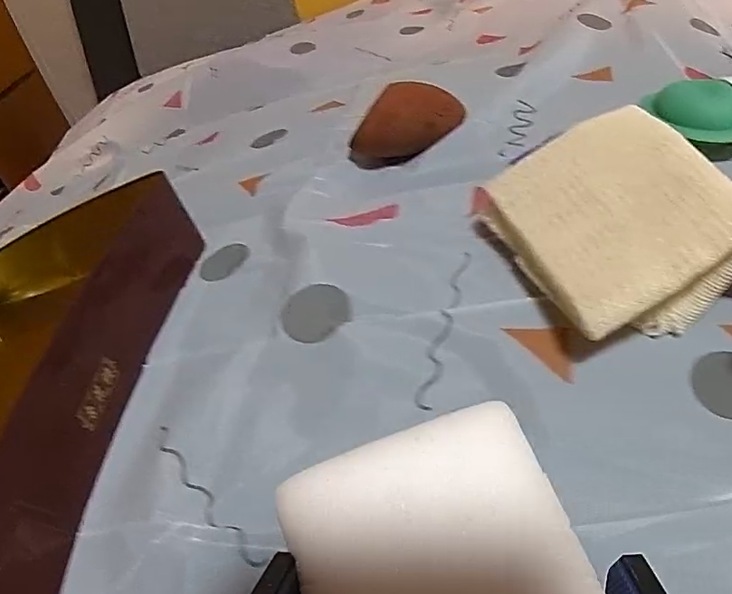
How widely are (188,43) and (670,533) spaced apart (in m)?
1.139

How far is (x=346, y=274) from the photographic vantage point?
25.5cm

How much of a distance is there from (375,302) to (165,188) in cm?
14.5

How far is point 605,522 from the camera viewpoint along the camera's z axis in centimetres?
13.8

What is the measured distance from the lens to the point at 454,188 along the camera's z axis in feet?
0.968

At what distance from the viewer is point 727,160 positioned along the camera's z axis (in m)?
0.258

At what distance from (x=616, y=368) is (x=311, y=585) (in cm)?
13.2

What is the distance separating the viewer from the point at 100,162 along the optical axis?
24.41 inches

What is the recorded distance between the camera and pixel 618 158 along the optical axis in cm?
20.7

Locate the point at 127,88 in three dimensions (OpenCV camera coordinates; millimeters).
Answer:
(-444, -400, 912)

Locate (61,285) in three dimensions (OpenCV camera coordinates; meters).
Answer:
(-0.230, -0.020, 0.377)

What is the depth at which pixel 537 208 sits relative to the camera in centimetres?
21.8

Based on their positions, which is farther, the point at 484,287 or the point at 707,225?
the point at 484,287

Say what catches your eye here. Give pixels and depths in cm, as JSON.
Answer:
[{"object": "counter", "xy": [643, 472], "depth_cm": 14.6}, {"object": "cream cloth", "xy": [625, 228], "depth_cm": 18.7}]

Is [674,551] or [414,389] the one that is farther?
[414,389]

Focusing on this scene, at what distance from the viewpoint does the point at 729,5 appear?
39.2 centimetres

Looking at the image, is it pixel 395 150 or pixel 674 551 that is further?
pixel 395 150

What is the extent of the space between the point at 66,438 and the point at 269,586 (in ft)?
0.498
